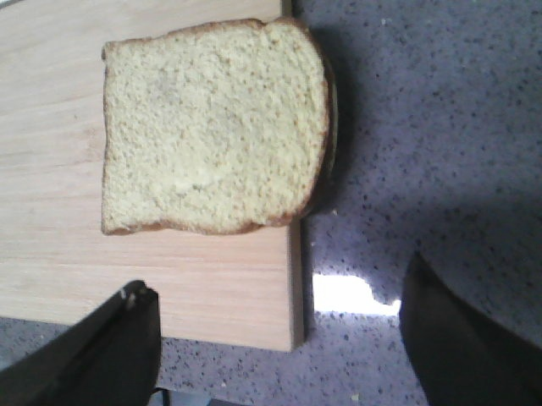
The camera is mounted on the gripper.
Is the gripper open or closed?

The gripper is open.

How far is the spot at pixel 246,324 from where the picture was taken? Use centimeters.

22.6 cm

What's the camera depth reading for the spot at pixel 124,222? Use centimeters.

24.5 cm

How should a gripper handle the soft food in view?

Gently, without squashing it.

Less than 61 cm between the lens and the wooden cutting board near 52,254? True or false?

True

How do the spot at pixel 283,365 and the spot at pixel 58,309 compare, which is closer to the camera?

The spot at pixel 283,365

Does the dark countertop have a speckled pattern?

Yes, the dark countertop is speckled.

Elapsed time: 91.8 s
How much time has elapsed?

The elapsed time is 91.8 s.

